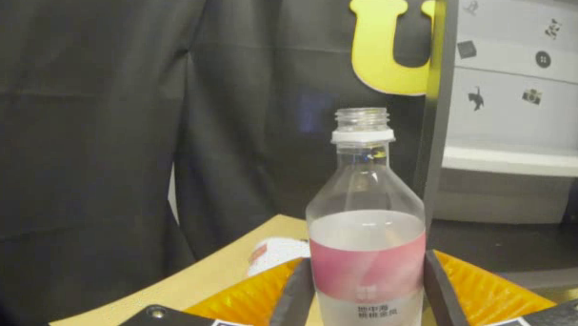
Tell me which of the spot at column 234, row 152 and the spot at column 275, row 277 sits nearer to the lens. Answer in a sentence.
The spot at column 275, row 277 is nearer the lens.
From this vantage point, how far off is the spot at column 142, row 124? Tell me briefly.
87.9 centimetres from the camera.
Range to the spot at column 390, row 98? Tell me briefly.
Roughly 77.3 centimetres from the viewpoint.
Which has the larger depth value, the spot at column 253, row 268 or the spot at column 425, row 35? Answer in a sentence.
The spot at column 425, row 35 is the more distant one.
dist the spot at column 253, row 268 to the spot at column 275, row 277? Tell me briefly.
Somewhere around 42.0 centimetres.
